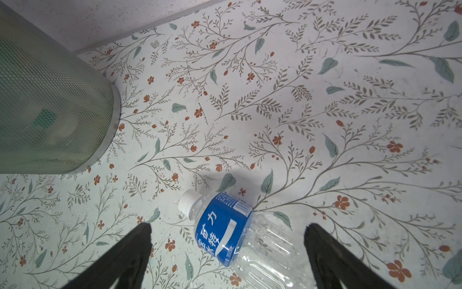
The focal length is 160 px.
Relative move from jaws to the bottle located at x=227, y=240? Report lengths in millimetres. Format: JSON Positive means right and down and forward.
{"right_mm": -3, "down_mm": 72, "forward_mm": 45}
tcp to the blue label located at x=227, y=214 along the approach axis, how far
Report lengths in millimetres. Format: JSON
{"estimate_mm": 64}
